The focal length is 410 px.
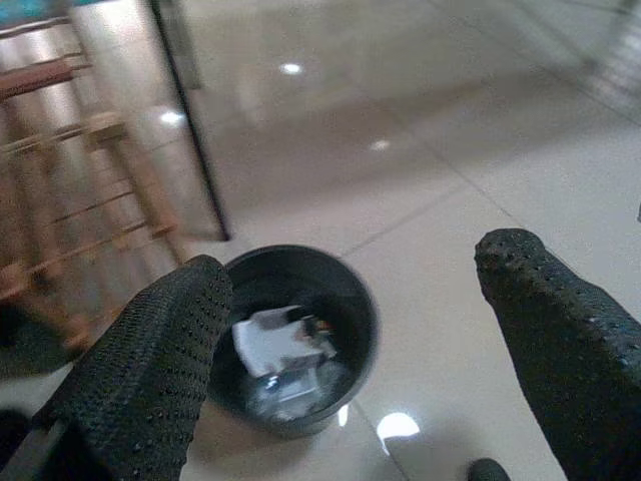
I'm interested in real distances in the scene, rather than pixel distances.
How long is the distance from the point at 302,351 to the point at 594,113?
3.210ft

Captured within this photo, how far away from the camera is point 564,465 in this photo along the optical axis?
0.069 meters

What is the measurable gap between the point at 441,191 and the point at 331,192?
249 mm

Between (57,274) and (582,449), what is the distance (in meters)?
0.604

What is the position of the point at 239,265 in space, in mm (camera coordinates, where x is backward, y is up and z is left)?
(-555, -33, 110)

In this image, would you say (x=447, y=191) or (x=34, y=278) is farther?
(x=447, y=191)

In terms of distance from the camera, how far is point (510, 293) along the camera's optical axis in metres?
0.083

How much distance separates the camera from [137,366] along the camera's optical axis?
6.1cm

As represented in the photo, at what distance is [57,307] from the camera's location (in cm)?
56.4

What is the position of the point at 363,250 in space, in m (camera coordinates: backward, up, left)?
(-0.840, -0.019, -0.087)

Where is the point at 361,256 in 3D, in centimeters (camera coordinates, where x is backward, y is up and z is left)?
(-83.1, -3.1, -8.2)

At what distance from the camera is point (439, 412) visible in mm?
668

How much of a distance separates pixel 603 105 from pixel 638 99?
103 millimetres

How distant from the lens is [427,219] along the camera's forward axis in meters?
0.877

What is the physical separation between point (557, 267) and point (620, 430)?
0.029m

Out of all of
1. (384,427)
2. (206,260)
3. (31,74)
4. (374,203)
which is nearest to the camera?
(206,260)

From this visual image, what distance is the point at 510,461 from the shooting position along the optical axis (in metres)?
0.627

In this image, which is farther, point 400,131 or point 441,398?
point 400,131

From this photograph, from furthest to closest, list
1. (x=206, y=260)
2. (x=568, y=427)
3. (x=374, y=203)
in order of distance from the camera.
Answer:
(x=374, y=203) > (x=206, y=260) > (x=568, y=427)

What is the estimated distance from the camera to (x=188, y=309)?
0.077 meters

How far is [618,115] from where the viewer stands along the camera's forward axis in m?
1.030

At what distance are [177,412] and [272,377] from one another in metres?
0.571
